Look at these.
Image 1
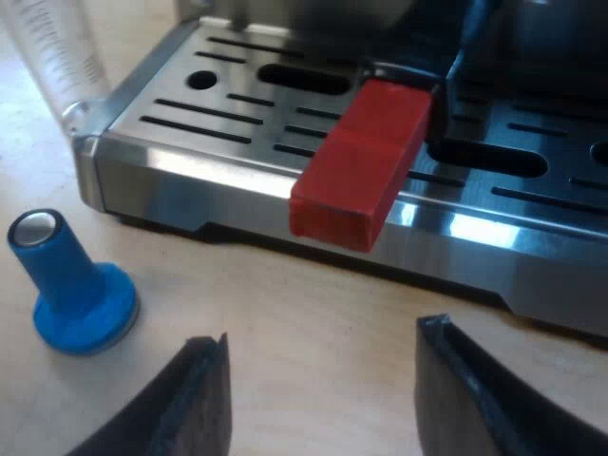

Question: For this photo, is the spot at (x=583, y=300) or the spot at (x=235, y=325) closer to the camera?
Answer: The spot at (x=583, y=300)

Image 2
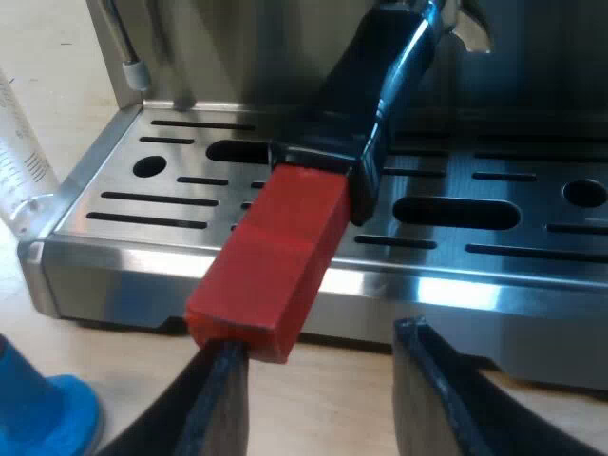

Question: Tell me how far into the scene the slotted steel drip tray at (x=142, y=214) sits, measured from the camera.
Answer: 294 mm

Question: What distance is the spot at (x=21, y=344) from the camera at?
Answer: 320 mm

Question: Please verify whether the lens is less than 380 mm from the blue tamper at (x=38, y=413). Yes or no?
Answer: Yes

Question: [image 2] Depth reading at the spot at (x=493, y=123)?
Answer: 306 mm

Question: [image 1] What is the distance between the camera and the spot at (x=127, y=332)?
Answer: 299 mm

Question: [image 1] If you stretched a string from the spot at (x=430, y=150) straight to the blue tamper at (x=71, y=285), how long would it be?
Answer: 184 mm

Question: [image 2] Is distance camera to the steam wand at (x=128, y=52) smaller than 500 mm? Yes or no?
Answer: Yes

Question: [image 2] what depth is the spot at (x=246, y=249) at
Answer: 131 mm

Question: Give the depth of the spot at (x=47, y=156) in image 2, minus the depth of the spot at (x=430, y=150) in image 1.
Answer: 149 mm

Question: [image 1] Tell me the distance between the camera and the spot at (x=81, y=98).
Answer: 382 mm

